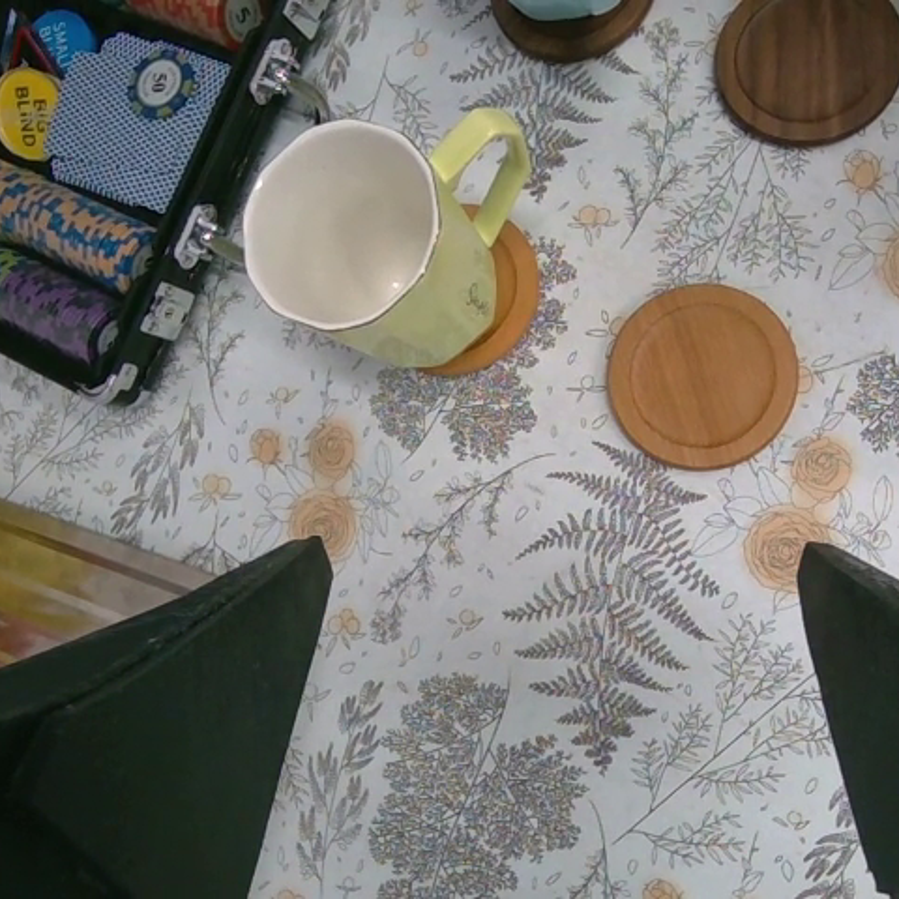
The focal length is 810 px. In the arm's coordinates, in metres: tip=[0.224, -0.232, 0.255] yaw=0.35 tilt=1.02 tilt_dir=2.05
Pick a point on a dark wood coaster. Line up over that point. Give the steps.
Dark wood coaster: pixel (575, 38)
Going straight down, the gripper lands at: (672, 565)
Error right in the picture ≈ -0.044 m
Error up in the picture ≈ 0.270 m
Picture right, in the arm's axes = (cos(yaw), sin(yaw)) = (cos(0.35), sin(0.35)) = (0.939, 0.343)
Picture up, in the arm's axes = (-sin(yaw), cos(yaw)) = (-0.343, 0.939)
Move = error right * picture right + error up * picture up = -0.044 * (0.939, 0.343) + 0.270 * (-0.343, 0.939) = (-0.134, 0.238) m
Target = tip + move = (0.224, -0.232) + (-0.134, 0.238) = (0.090, 0.006) m
Distance to move = sqrt((-0.134)^2 + 0.238^2) = 0.273 m
Lined up before moving (within 0.02 m)? 0.273 >= 0.02, so no
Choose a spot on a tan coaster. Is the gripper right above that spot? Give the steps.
Tan coaster: pixel (703, 375)
Going straight down, the gripper lands at: (672, 565)
Error right in the picture ≈ 0.017 m
Error up in the picture ≈ 0.090 m
Picture right, in the arm's axes = (cos(yaw), sin(yaw)) = (cos(0.35), sin(0.35)) = (0.939, 0.343)
Picture up, in the arm's axes = (-sin(yaw), cos(yaw)) = (-0.343, 0.939)
Move = error right * picture right + error up * picture up = 0.017 * (0.939, 0.343) + 0.090 * (-0.343, 0.939) = (-0.015, 0.090) m
Target = tip + move = (0.224, -0.232) + (-0.015, 0.090) = (0.209, -0.142) m
Distance to move = sqrt((-0.015)^2 + 0.090^2) = 0.091 m
Lined up (within 0.02 m)? 0.091 >= 0.02, so no
